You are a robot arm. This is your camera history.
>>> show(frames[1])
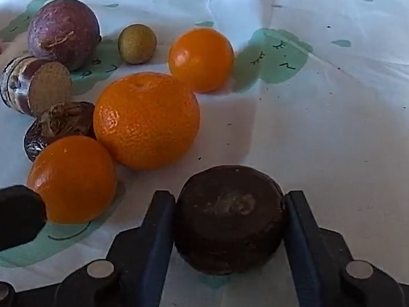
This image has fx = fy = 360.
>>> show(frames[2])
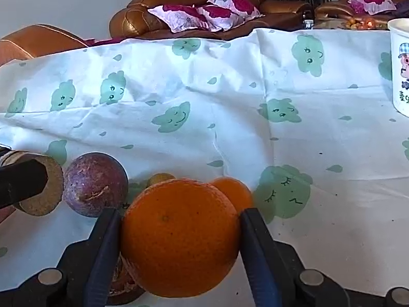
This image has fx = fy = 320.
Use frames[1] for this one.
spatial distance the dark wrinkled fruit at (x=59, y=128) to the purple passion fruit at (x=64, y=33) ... 73 millimetres
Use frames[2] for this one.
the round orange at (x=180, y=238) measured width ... 41 millimetres
